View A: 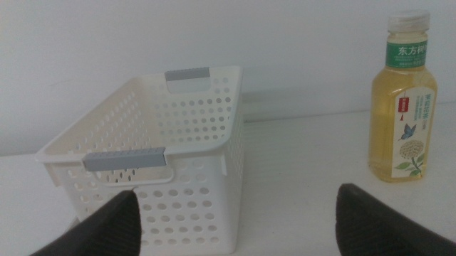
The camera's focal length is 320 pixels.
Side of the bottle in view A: right.
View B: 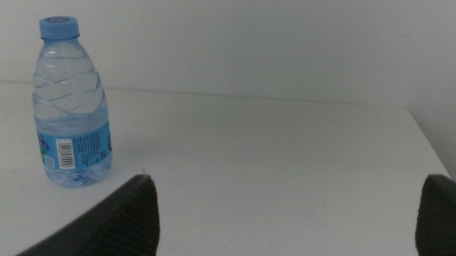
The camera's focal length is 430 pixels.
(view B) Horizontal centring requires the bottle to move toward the right.
